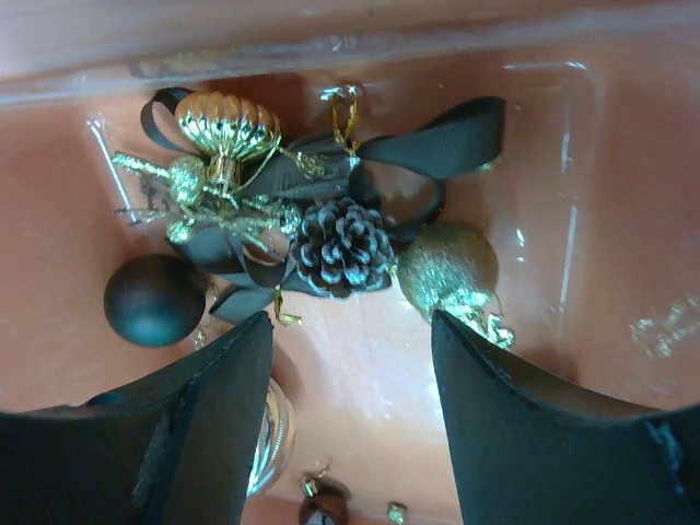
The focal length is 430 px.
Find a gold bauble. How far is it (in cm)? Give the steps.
Location: (273, 438)
Opposite edges: (265, 490), (284, 396)
Size in pixels = sqrt((284 - 265)^2 + (490 - 396)^2) = 96 px
Real size ≈ 5.0 cm
Distance = focal length * real size / size in pixels = 430 * 5.0 / 96 = 22.4 cm
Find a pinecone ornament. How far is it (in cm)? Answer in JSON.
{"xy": [343, 247], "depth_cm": 16.2}
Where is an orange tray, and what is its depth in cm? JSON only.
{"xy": [613, 218], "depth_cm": 16.4}
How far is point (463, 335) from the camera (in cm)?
11.4
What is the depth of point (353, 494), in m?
0.321
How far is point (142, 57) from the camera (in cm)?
17.6
